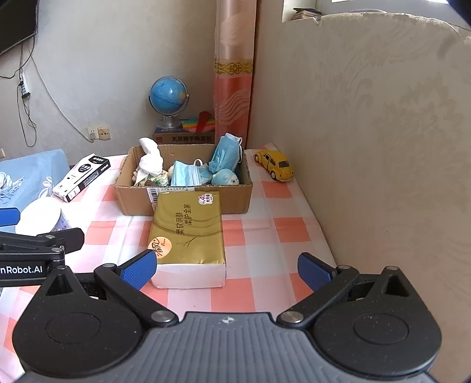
Question: In a pixel editor, which arrow, left or right, would you hold to drag a marker placed on the yellow toy car over to the gold tissue pack?
A. right
B. left
Answer: B

Question: To crop the yellow toy car out of this picture while leaving the gold tissue pack in, which edge, right or left, should the crop come from?
A. right
B. left
Answer: A

Question: Does the yellow toy car fail to be farther from the lens than the gold tissue pack?
A. yes
B. no
Answer: B

